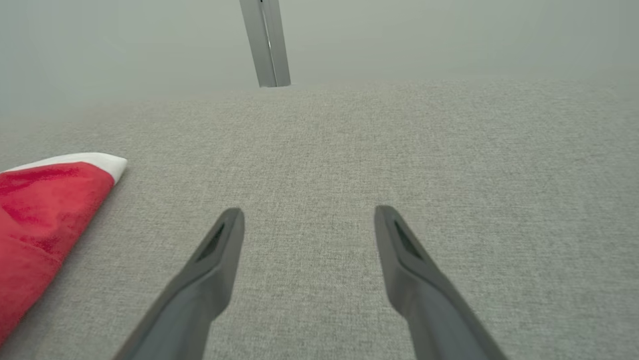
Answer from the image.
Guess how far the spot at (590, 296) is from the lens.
About 6.2 inches from the camera.

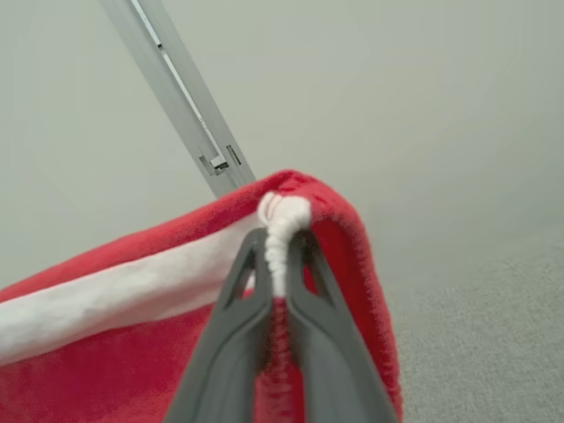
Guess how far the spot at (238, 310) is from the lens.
About 3.1 inches from the camera.

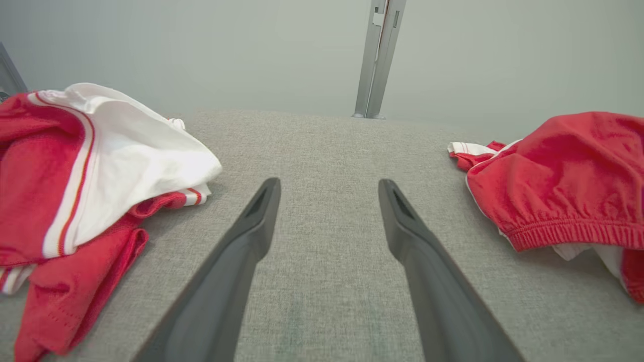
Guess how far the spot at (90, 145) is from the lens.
About 7.8 inches from the camera.

